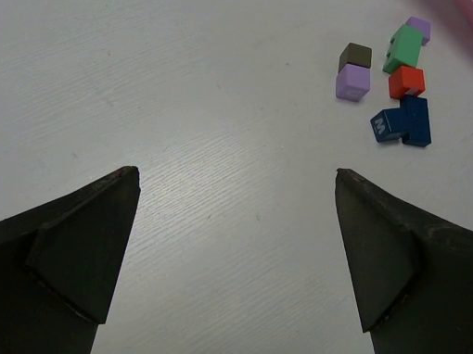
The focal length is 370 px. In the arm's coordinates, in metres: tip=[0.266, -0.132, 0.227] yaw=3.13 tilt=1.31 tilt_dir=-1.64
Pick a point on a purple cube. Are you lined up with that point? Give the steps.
Purple cube: at (352, 81)
Going straight down, the gripper lands at: (195, 244)
Error right in the image ≈ 0.163 m
Error up in the image ≈ 0.180 m
Image right, in the arm's axes = (cos(yaw), sin(yaw)) = (cos(3.13), sin(3.13)) = (-1.000, 0.012)
Image up, in the arm's axes = (-sin(yaw), cos(yaw)) = (-0.012, -1.000)
Move = error right × image right + error up × image up = 0.163 × (-1.000, 0.012) + 0.180 × (-0.012, -1.000) = (-0.165, -0.178) m
Target = tip + move = (0.266, -0.132) + (-0.165, -0.178) = (0.101, -0.310) m
Length of the move = √((-0.165)² + (-0.178)²) = 0.243 m
Lined up (within 0.02 m)? 0.243 ≥ 0.02, so no
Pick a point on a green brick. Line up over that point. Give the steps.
Green brick: at (406, 43)
Going straight down, the gripper lands at: (195, 244)
Error right in the image ≈ 0.241 m
Error up in the image ≈ 0.244 m
Image right, in the arm's axes = (cos(yaw), sin(yaw)) = (cos(3.13), sin(3.13)) = (-1.000, 0.012)
Image up, in the arm's axes = (-sin(yaw), cos(yaw)) = (-0.012, -1.000)
Move = error right × image right + error up × image up = 0.241 × (-1.000, 0.012) + 0.244 × (-0.012, -1.000) = (-0.244, -0.241) m
Target = tip + move = (0.266, -0.132) + (-0.244, -0.241) = (0.022, -0.373) m
Length of the move = √((-0.244)² + (-0.241)²) = 0.343 m
Lined up already (within 0.02 m)? 0.343 ≥ 0.02, so no
